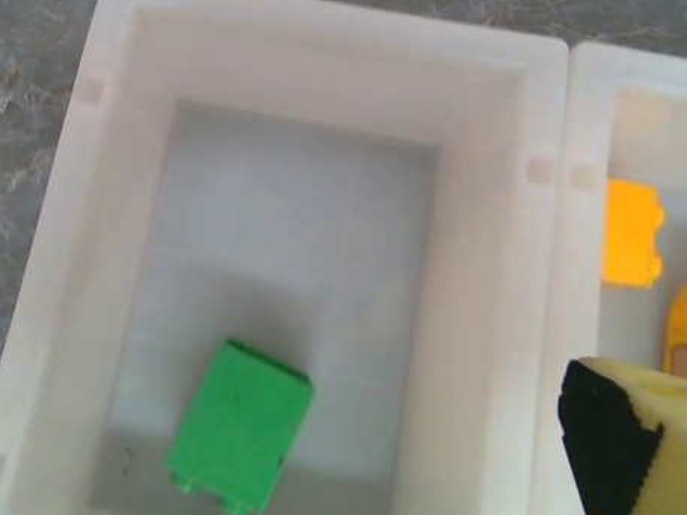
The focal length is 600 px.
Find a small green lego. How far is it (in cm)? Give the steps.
Position in the image: (252, 400)
Edges: (210, 492), (274, 360)
Apparent size = √((274 - 210)² + (492 - 360)²) = 147 px
Real size ≈ 4.1 cm
Distance = focal length × real size / apparent size = 600 × 4.1 / 147 = 16.7 cm
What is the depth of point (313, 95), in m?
0.192
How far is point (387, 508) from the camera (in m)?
0.196
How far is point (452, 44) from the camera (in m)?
0.148
